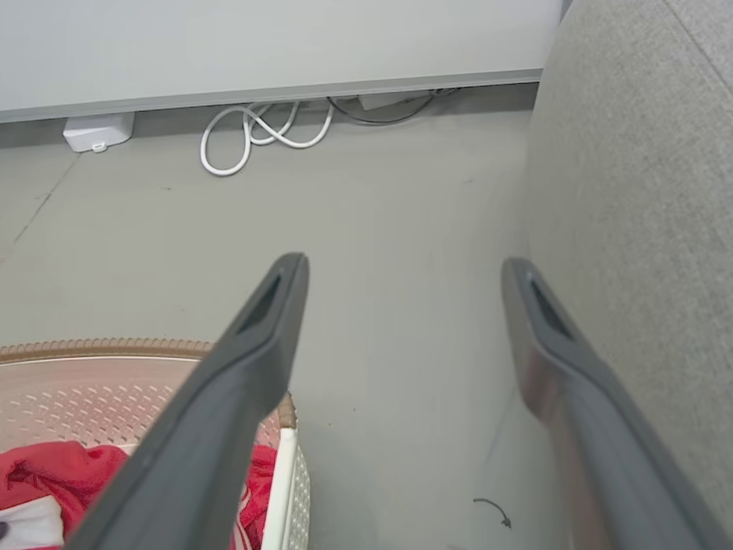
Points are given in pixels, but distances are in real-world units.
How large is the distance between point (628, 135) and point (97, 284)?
603mm

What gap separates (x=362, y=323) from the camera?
523mm

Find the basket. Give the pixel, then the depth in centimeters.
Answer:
(74, 350), 35.9 centimeters

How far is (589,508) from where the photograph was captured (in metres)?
0.06

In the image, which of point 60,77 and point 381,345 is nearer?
point 381,345

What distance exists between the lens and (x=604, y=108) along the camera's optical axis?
0.23 m

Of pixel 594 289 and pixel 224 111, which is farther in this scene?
pixel 224 111

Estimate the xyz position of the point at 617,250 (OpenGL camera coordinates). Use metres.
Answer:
(0.110, 0.011, -0.204)

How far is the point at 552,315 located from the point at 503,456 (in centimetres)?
37.5

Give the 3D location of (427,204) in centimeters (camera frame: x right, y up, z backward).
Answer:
(7.8, 9.1, -61.6)

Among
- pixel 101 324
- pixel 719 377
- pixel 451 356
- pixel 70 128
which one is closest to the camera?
pixel 719 377

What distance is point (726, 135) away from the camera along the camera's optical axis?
0.520ft

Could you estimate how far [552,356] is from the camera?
76 millimetres

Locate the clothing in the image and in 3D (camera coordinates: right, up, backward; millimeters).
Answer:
[34, 478], at (-210, -129, -327)

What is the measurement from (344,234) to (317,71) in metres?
0.24

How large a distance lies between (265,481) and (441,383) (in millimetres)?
180

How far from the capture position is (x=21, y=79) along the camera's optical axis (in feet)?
2.28

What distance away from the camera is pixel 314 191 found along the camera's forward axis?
65.9 centimetres

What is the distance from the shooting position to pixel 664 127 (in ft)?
0.61

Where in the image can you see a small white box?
(97, 132)
